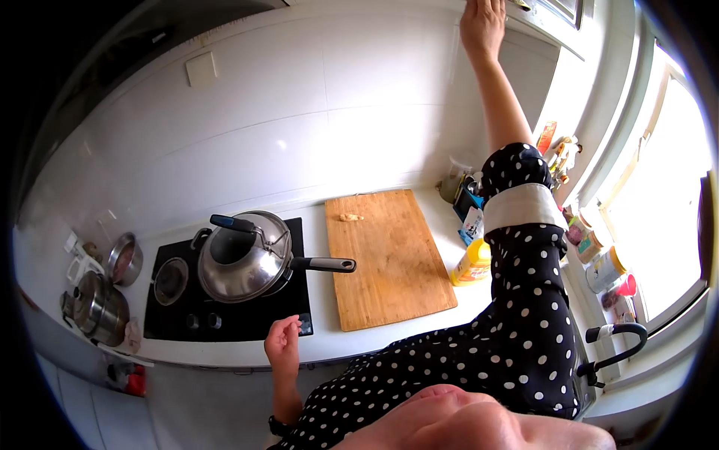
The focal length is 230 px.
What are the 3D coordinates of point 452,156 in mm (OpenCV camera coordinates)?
(336, -277, 795)

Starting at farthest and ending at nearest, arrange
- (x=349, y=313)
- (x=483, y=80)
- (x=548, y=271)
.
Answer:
1. (x=349, y=313)
2. (x=483, y=80)
3. (x=548, y=271)

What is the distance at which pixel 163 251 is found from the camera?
29.05 inches

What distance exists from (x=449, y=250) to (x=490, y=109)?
573 mm

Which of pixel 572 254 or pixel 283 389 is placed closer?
pixel 283 389

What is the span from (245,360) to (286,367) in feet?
1.259

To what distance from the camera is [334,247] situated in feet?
2.425

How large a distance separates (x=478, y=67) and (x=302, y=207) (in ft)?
2.550

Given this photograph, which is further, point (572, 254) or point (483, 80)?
point (572, 254)

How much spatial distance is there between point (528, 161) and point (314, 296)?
64.5 cm

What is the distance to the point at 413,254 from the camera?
72.9 centimetres

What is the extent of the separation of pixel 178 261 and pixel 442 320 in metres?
1.004

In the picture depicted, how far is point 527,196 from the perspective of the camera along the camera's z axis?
0.209m

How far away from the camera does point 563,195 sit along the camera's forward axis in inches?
28.98

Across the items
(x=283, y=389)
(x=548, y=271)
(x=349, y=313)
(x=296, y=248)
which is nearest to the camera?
(x=548, y=271)

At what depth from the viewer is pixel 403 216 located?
2.699 feet

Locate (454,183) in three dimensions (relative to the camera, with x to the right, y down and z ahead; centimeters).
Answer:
(37.2, -18.9, 88.8)

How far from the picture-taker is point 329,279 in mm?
700

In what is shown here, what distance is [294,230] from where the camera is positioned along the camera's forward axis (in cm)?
85.1

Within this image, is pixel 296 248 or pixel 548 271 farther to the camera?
pixel 296 248

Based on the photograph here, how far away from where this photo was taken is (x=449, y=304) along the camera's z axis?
0.627 metres

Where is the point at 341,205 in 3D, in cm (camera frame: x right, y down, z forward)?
(-8.3, -8.7, 84.9)

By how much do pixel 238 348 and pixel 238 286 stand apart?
0.204 metres
